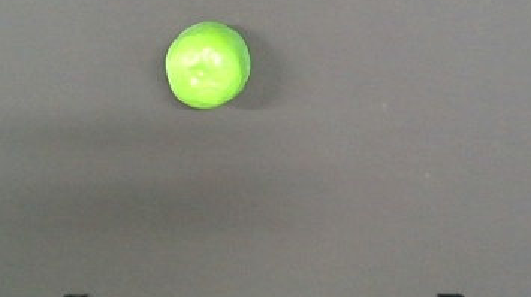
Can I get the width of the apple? roughly 80 mm
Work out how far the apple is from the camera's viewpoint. roughly 494 mm
